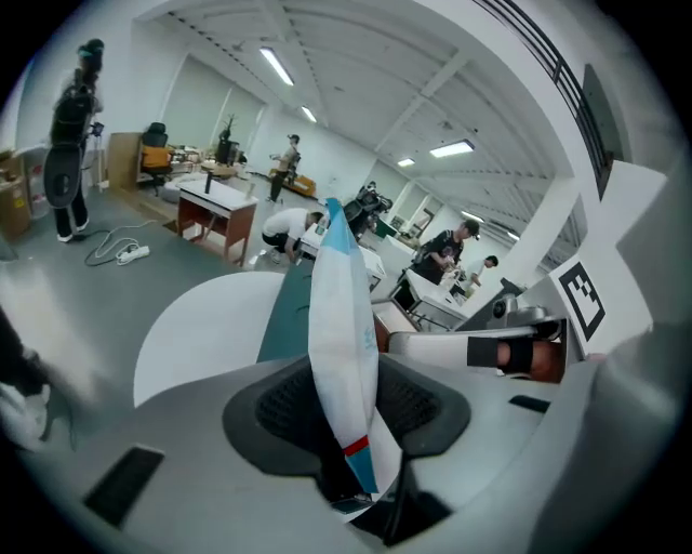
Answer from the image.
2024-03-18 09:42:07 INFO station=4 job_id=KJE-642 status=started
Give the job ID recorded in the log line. The job ID is KJE-642.
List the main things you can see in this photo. There is a white-and-blue packet held by a gripper, several people, tables, an office chair, a power strip on the floor, ceiling lights and a black-and-white square marker.
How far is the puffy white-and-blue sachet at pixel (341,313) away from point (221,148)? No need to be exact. 560 cm
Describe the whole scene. This is a fisheye view of a bright indoor workspace with white walls and a white beamed ceiling. Several people are standing or bending around tables and equipment. In the foreground, a gripper holds a light-coloured packet upright.
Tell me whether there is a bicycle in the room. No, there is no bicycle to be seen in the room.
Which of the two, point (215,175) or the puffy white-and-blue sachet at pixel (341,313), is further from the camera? Point (215,175)
